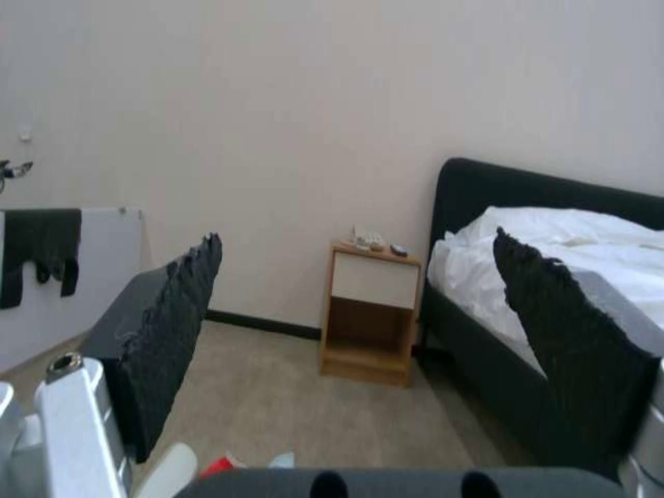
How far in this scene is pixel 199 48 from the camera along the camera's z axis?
5.513 feet

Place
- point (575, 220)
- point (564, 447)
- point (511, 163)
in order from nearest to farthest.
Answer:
point (564, 447) < point (575, 220) < point (511, 163)

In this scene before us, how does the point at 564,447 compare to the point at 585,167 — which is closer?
the point at 564,447

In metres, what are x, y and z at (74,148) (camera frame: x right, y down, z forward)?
(-1.338, -0.378, 1.724)

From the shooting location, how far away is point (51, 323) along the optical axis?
122.0 cm

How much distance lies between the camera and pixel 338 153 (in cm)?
173.6

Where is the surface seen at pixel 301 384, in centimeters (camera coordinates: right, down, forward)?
(-12.9, 42.3, 137.4)

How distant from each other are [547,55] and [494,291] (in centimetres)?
122.5

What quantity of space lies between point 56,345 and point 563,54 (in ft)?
8.116

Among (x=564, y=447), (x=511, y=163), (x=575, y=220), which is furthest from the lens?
(x=511, y=163)

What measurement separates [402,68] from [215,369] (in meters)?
1.381

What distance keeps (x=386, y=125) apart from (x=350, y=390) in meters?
0.994

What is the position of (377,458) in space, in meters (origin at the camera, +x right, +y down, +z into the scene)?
(0.140, 0.500, 1.052)

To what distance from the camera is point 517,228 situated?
4.533 ft

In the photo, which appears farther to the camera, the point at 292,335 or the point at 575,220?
the point at 292,335

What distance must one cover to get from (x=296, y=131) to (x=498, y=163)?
3.482 feet

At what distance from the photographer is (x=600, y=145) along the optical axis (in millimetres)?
1766

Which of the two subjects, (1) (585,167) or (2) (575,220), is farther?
(1) (585,167)

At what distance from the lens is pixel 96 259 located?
1423mm

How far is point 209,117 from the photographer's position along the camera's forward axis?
67.38 inches

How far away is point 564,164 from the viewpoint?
1771 mm

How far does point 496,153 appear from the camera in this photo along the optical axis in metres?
1.756

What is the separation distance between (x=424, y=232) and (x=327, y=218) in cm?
51.5
